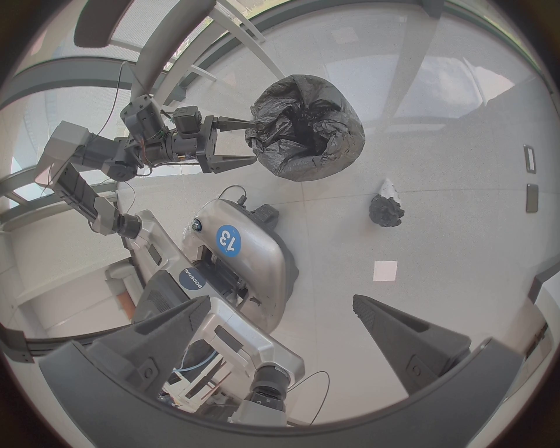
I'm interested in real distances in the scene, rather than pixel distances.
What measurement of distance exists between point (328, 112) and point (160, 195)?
1.37m

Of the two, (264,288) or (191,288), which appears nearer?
(191,288)

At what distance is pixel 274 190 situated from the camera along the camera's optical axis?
0.61 meters

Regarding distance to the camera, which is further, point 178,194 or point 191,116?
point 178,194

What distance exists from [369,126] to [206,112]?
0.81 meters

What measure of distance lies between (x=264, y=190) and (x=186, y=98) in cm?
88.6

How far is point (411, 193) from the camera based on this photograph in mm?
396

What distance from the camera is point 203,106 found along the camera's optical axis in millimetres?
671

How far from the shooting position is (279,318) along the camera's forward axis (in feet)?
1.59

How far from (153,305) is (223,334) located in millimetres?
201

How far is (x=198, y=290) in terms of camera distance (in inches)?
13.88

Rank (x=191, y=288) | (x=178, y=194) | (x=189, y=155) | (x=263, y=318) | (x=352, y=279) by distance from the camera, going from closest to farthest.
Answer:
(x=189, y=155) → (x=191, y=288) → (x=263, y=318) → (x=352, y=279) → (x=178, y=194)

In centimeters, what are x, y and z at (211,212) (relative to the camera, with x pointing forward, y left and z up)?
(46.1, 22.0, 3.8)

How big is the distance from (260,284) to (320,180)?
0.41 m

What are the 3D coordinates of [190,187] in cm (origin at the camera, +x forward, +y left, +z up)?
(85.4, 56.0, 22.6)

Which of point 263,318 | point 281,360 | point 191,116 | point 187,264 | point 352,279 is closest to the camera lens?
point 191,116

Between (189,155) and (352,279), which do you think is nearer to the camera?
(189,155)

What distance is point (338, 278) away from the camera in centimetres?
58.4

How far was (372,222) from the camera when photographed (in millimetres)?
480

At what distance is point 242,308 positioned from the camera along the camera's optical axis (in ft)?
1.68

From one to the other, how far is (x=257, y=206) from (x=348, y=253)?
1.408ft

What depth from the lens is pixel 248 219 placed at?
1.428ft

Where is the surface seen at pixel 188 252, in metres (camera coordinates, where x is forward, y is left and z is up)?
(0.582, 0.389, -0.121)
